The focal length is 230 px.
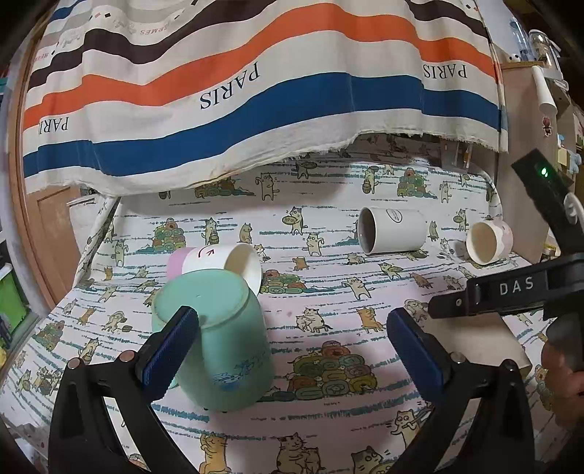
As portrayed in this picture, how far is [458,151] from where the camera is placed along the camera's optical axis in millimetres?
377

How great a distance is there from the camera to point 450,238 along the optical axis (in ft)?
1.35

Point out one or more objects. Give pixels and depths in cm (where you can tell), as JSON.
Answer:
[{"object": "pink-and-white cup", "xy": [219, 262], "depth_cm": 21.9}, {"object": "small pink cup", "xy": [488, 241]}, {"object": "white cup", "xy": [391, 229], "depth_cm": 33.6}, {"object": "mint green cup", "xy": [214, 335], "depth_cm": 11.4}]

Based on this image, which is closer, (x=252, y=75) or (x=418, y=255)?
(x=252, y=75)

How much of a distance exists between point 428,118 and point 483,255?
0.32 meters

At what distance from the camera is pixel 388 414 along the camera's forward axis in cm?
12.5

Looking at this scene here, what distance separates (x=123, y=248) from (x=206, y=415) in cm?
38.2

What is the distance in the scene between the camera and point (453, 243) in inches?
16.00

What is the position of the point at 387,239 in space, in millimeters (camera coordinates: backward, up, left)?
(-341, 6, -157)

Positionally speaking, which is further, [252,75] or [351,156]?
[351,156]

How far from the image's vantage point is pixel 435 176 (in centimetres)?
40.2

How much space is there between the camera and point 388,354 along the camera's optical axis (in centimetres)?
18.2

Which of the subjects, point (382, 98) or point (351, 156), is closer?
point (382, 98)

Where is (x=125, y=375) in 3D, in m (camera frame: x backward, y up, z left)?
(-0.052, -0.046, 0.058)

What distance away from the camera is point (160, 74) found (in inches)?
10.70

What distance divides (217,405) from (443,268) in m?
0.37

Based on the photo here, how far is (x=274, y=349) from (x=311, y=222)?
0.26 m

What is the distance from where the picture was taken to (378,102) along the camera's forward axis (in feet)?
1.02
